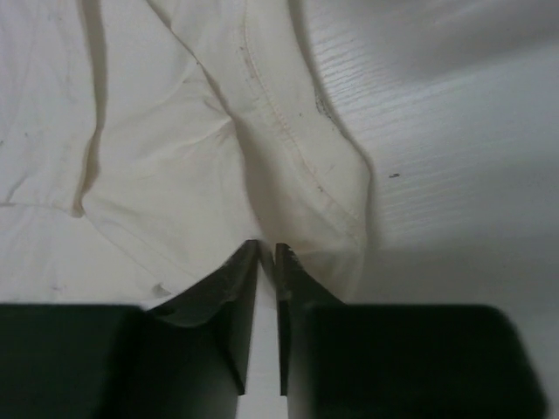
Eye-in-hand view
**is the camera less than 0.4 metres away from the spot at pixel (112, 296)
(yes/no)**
yes

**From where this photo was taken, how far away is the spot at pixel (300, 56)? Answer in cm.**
Depth: 14.9 centimetres.

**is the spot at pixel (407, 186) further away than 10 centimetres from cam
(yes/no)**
yes

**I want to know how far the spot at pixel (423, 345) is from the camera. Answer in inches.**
The spot at pixel (423, 345) sits about 1.3 inches away.

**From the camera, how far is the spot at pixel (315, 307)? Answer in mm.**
I'd estimate 36 millimetres.

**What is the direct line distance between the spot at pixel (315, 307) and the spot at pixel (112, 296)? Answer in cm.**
My estimate is 25.1 centimetres.

